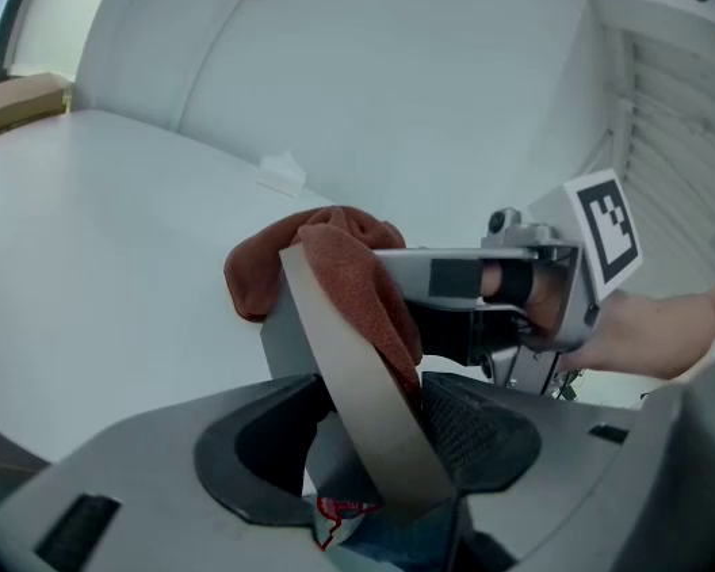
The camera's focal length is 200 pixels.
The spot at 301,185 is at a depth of 41 centimetres.
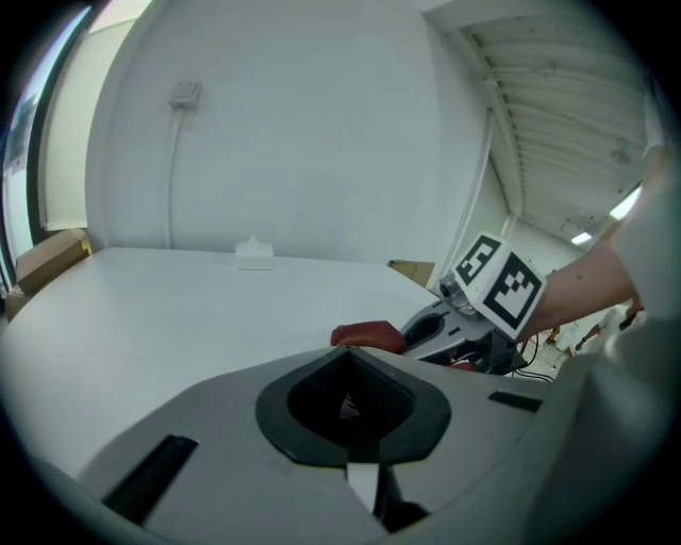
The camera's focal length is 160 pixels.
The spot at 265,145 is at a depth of 41 centimetres.
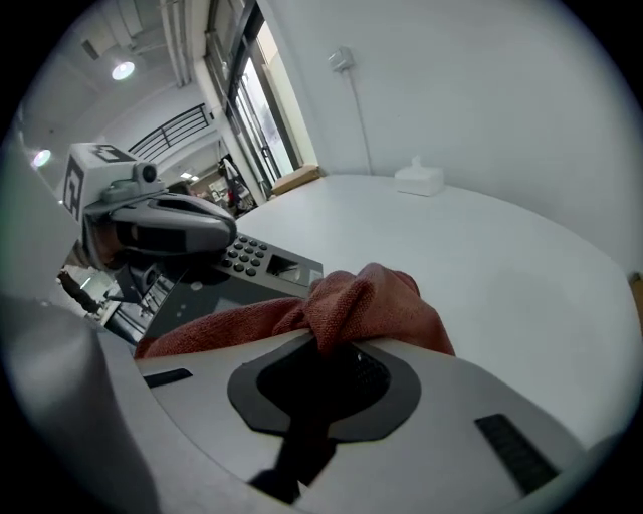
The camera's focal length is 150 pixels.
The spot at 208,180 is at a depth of 311 centimetres.
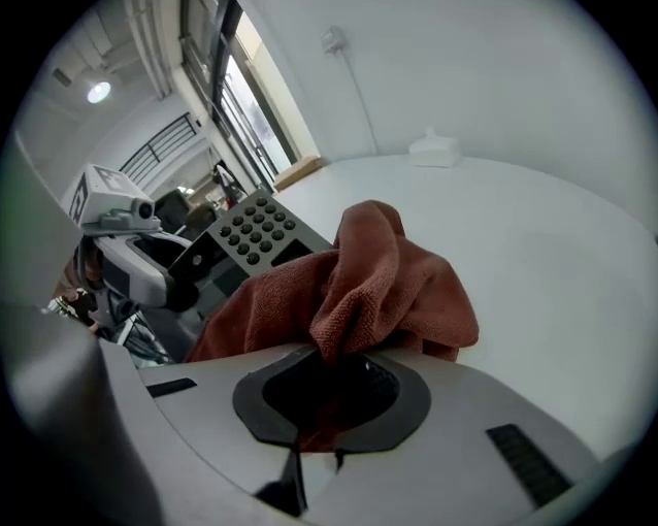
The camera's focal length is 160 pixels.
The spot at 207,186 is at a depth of 313 centimetres.
